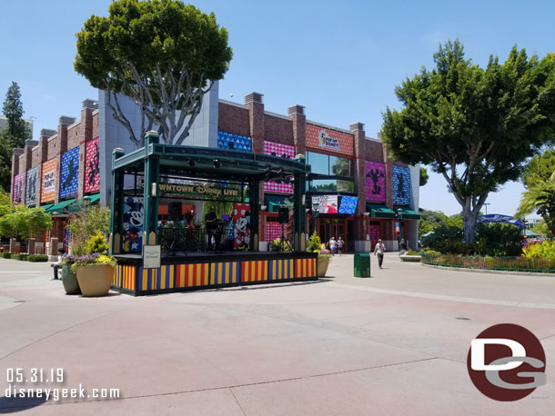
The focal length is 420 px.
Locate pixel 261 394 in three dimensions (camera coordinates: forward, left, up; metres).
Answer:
(4.41, 0.17, -1.96)

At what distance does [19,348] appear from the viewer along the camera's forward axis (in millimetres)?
6168

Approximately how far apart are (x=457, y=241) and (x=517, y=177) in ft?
18.2

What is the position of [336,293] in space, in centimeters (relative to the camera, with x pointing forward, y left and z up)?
(1263, -176, -258)

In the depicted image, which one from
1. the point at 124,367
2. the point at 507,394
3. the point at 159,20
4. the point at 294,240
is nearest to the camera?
the point at 507,394

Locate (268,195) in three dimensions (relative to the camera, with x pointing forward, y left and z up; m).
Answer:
(36.03, 0.74, 1.05)

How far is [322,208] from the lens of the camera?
1521 inches

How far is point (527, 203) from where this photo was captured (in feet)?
77.2

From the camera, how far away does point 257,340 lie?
679 centimetres

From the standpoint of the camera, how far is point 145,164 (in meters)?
13.1

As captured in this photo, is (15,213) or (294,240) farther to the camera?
(15,213)

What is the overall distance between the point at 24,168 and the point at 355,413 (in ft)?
181

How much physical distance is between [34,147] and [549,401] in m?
53.7

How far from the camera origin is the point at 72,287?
505 inches

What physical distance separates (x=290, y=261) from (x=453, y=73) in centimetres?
1473

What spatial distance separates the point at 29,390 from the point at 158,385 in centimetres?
133

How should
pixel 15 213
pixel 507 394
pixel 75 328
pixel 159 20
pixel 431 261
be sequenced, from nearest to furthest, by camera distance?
1. pixel 507 394
2. pixel 75 328
3. pixel 159 20
4. pixel 431 261
5. pixel 15 213

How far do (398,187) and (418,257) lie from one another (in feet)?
64.0

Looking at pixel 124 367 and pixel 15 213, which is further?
pixel 15 213

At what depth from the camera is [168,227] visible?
1620 cm

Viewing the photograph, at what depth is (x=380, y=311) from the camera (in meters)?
9.55

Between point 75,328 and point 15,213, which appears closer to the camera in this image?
point 75,328

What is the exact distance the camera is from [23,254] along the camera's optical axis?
33.3 m
